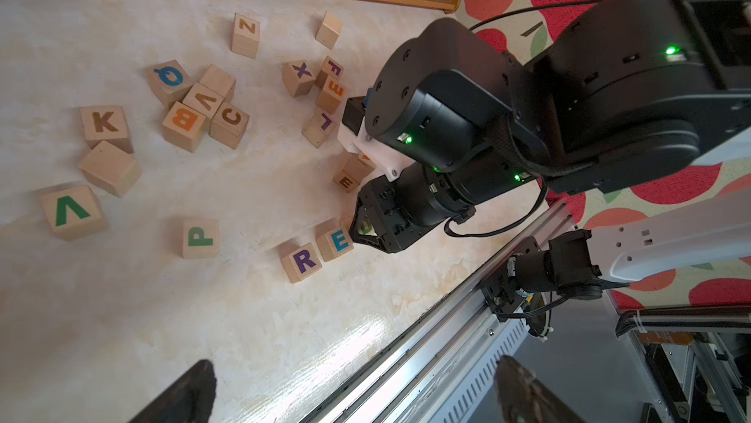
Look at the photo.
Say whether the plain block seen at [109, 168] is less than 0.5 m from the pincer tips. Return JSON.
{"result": true}
